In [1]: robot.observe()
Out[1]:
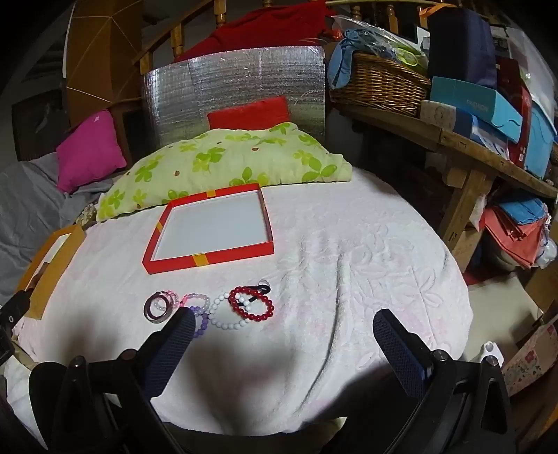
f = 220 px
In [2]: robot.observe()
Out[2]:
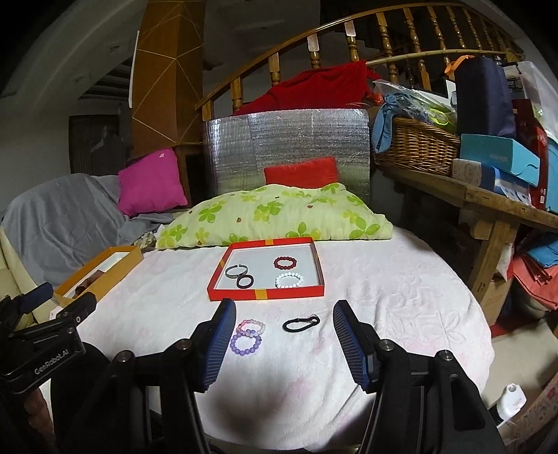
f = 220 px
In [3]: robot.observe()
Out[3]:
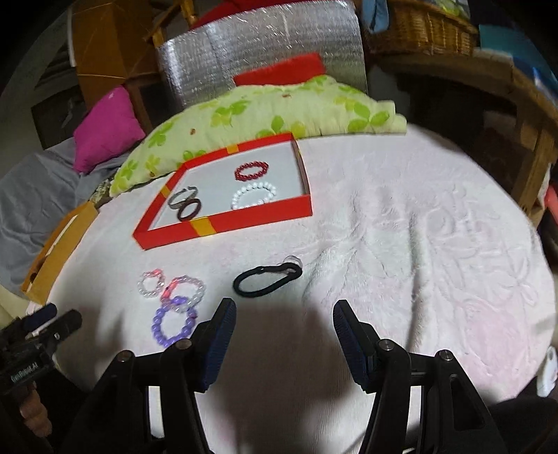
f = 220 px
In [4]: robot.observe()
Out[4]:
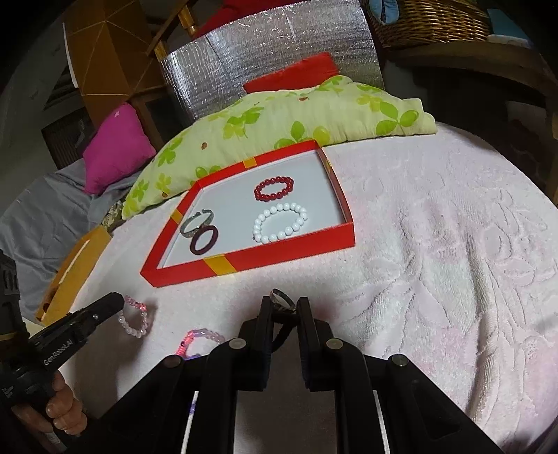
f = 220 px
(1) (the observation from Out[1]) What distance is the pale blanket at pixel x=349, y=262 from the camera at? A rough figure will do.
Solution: 376mm
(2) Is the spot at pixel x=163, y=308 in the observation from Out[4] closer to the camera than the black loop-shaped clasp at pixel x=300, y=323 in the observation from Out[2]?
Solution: yes
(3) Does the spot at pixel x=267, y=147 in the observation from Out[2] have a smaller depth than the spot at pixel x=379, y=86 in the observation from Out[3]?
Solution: no
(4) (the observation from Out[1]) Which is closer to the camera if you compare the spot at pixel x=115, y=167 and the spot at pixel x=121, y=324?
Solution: the spot at pixel x=121, y=324
